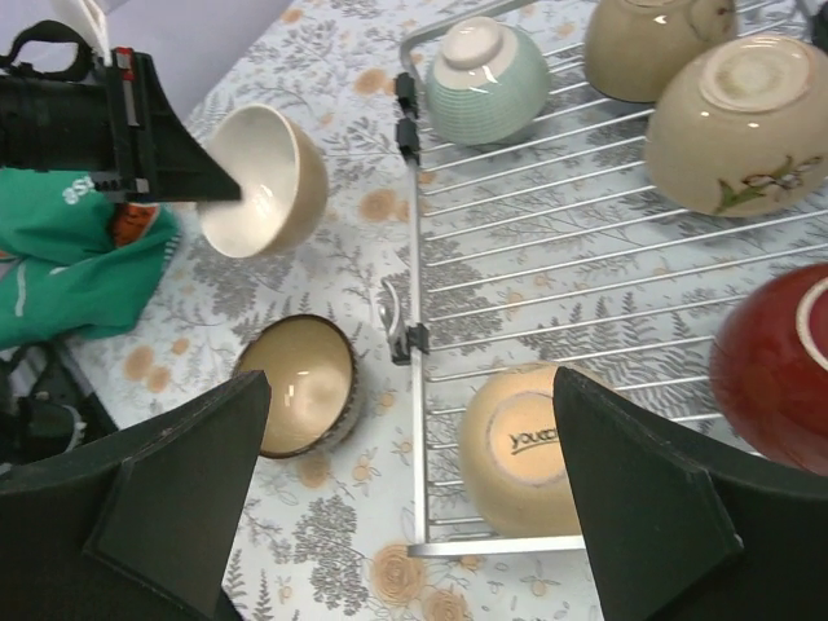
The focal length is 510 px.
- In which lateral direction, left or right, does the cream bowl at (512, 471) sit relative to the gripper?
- Right
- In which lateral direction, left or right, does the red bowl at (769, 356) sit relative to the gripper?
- Right
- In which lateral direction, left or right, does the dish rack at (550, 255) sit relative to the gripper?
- Right
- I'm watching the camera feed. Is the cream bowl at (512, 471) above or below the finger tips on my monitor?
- Below
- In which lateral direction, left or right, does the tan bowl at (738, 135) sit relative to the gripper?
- Right
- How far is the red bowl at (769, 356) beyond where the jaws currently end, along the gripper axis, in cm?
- 6.2 centimeters
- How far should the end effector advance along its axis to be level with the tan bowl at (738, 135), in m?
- 0.187 meters
